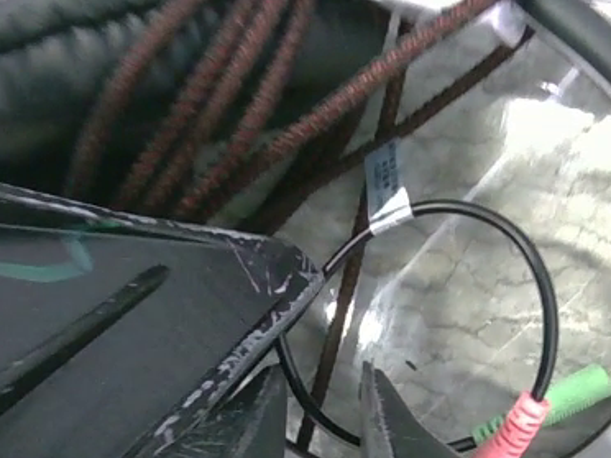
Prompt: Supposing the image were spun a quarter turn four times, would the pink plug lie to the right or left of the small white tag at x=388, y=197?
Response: Right.

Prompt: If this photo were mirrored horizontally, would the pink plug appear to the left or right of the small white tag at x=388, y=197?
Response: Left.

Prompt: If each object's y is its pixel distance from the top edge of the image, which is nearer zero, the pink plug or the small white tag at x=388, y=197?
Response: The small white tag.

